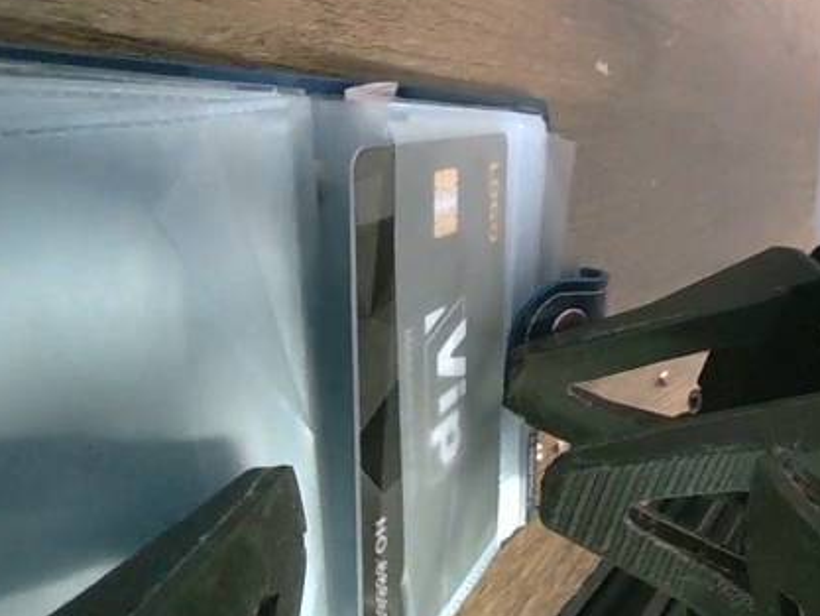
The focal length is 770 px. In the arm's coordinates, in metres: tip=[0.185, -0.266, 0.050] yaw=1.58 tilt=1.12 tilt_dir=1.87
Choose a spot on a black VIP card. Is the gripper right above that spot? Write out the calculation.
Black VIP card: pixel (427, 201)
Spot straight below the gripper: (337, 461)
Offset right in the picture ≈ 0.023 m
Offset up in the picture ≈ 0.035 m
Picture right, in the arm's axes = (cos(yaw), sin(yaw)) = (cos(1.58), sin(1.58)) = (-0.009, 1.000)
Picture up, in the arm's axes = (-sin(yaw), cos(yaw)) = (-1.000, -0.009)
Move = offset right * picture right + offset up * picture up = 0.023 * (-0.009, 1.000) + 0.035 * (-1.000, -0.009) = (-0.035, 0.023) m
New position = tip + move = (0.185, -0.266) + (-0.035, 0.023) = (0.150, -0.243) m
Length of the move = sqrt((-0.035)^2 + 0.023^2) = 0.042 m
Lined up (within 0.02 m)? 0.042 >= 0.02, so no
